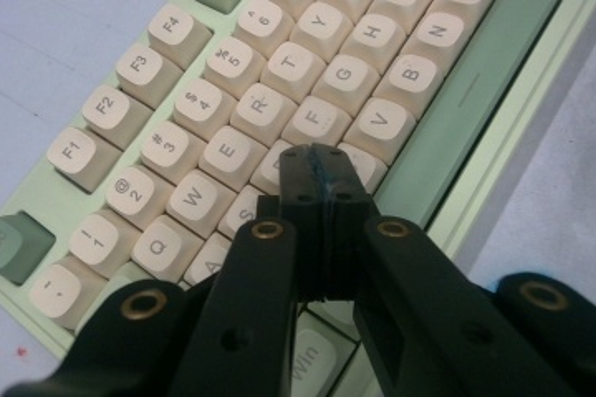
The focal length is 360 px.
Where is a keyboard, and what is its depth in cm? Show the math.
Position in the image: (189, 124)
Edges: (3, 208), (562, 62)
Size in the image = sqrt((562 - 3)^2 + (208 - 62)^2) = 578 px
True size ≈ 20.1 cm
Depth = focal length * true size / size in the image = 360 * 20.1 / 578 = 12.5 cm
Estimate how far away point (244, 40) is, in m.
0.128
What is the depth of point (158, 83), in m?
0.127
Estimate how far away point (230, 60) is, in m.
0.124
